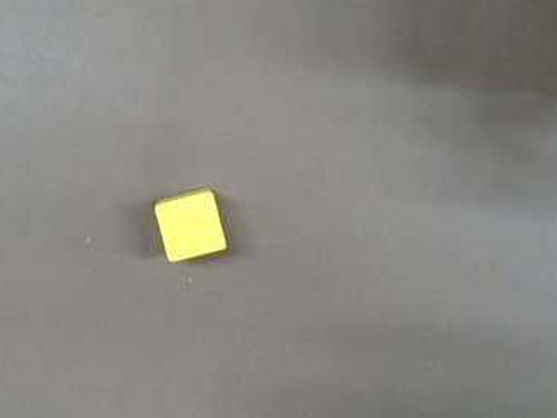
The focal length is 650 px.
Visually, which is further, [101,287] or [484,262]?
[484,262]

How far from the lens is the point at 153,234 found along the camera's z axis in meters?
0.576

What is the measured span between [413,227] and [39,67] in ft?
1.189

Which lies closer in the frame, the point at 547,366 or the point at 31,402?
the point at 31,402

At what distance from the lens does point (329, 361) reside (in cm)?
60.6

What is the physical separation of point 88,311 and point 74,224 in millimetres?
81

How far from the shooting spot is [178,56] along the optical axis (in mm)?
564

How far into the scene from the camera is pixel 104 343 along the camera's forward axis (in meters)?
0.579

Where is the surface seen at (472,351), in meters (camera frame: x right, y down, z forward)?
(0.176, 0.131, 0.622)

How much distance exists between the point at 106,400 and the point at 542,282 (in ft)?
1.357

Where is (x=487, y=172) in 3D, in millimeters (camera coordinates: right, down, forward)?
(184, -33, 608)

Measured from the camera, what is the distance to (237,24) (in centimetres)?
56.8

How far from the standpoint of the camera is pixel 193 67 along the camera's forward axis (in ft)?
1.859

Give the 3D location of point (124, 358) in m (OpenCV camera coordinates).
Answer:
(-0.141, 0.137, 0.582)

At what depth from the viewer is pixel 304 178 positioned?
1.929 feet

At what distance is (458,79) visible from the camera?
59.7cm

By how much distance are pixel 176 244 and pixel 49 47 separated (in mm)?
207

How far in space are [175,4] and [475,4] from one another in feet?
0.862

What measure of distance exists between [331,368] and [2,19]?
1.411ft

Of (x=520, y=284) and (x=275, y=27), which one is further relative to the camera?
(x=520, y=284)

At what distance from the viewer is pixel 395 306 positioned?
0.609 m
